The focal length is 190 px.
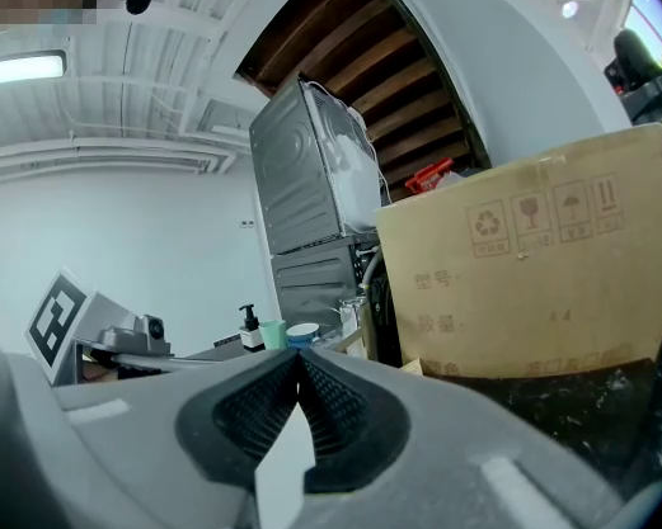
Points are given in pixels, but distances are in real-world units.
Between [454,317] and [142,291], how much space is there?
2.334 meters

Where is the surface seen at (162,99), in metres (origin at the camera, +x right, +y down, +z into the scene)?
(-1.495, -1.531, 0.985)

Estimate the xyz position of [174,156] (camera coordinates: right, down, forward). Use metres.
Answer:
(-1.634, -1.158, 1.460)

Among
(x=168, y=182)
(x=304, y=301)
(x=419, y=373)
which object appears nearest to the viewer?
(x=419, y=373)

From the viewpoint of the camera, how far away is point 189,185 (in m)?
1.829

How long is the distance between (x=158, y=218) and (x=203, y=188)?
2.257 ft

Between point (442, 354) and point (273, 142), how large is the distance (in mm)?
1035

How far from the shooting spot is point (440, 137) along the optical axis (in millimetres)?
1390

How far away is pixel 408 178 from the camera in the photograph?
188.0 cm

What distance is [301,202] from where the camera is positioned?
0.778 meters

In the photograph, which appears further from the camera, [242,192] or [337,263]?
[242,192]

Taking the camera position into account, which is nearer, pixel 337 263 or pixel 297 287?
pixel 337 263

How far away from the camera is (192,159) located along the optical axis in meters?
1.645

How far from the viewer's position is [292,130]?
735 mm

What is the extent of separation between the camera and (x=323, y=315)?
80.1 centimetres

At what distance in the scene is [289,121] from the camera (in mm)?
736

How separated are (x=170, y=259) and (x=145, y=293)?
452 mm

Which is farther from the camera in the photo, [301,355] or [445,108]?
[445,108]

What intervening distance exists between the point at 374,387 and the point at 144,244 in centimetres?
236.2

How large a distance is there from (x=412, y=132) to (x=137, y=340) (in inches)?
82.41

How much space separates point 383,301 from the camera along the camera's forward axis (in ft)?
2.358

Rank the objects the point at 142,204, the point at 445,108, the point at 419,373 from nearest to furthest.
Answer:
the point at 419,373, the point at 445,108, the point at 142,204

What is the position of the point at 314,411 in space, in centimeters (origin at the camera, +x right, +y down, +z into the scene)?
(-0.6, 7.7, 8.7)
